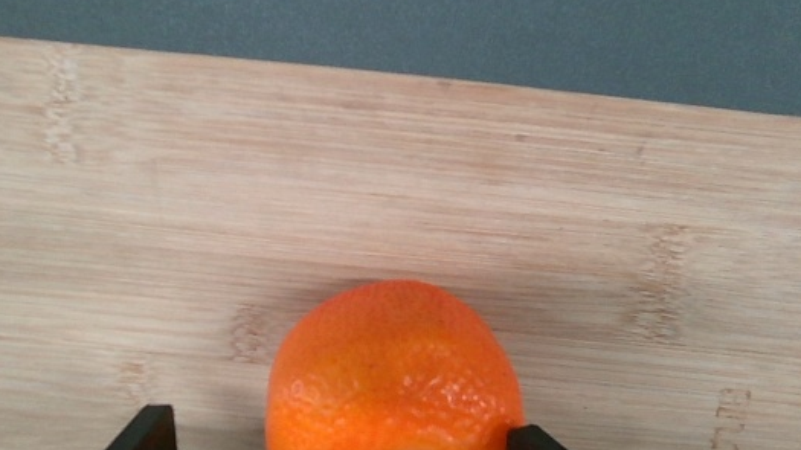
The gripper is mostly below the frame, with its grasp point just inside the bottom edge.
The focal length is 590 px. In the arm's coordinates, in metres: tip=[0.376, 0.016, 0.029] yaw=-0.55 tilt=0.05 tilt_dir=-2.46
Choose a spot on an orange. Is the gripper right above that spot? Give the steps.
Orange: pixel (394, 401)
Spot straight below the gripper: (350, 441)
Offset right in the image ≈ 0.013 m
Offset up in the image ≈ 0.027 m
Image right, in the arm's axes = (cos(yaw), sin(yaw)) = (cos(-0.55), sin(-0.55)) = (0.853, -0.523)
Image up, in the arm's axes = (-sin(yaw), cos(yaw)) = (0.523, 0.853)
Move = offset right · image right + offset up · image up = 0.013 · (0.853, -0.523) + 0.027 · (0.523, 0.853) = (0.025, 0.016) m
New position = tip + move = (0.376, 0.016) + (0.025, 0.016) = (0.401, 0.032) m
Distance to move = √(0.025² + 0.016²) = 0.030 m
Lined up (within 0.02 m)? 0.030 ≥ 0.02, so no
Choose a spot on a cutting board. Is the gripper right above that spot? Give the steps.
Cutting board: pixel (124, 218)
Spot straight below the gripper: (350, 441)
Offset right in the image ≈ -0.068 m
Offset up in the image ≈ 0.061 m
Image right, in the arm's axes = (cos(yaw), sin(yaw)) = (cos(-0.55), sin(-0.55)) = (0.853, -0.523)
Image up, in the arm's axes = (-sin(yaw), cos(yaw)) = (0.523, 0.853)
Move = offset right · image right + offset up · image up = -0.068 · (0.853, -0.523) + 0.061 · (0.523, 0.853) = (-0.026, 0.088) m
New position = tip + move = (0.376, 0.016) + (-0.026, 0.088) = (0.350, 0.104) m
Distance to move = √((-0.026)² + 0.088²) = 0.092 m
Lined up (within 0.02 m)? 0.092 ≥ 0.02, so no
